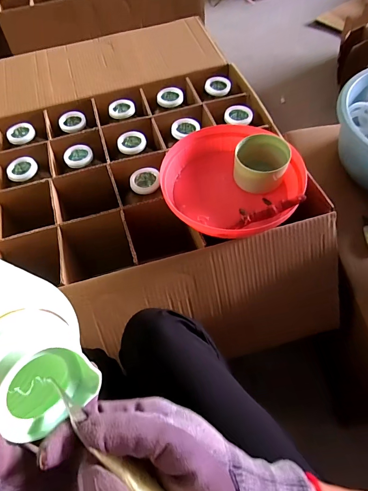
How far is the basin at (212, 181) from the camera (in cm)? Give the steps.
Edge pixels: (159, 181), (307, 181)
Real size ≈ 25.7 cm
Size in pixels = 307 − 159 = 148 px
Focal length ≈ 320 px
Distance from the camera = focal length × real size ÷ size in pixels = 320 × 25.7 ÷ 148 = 55.6 cm
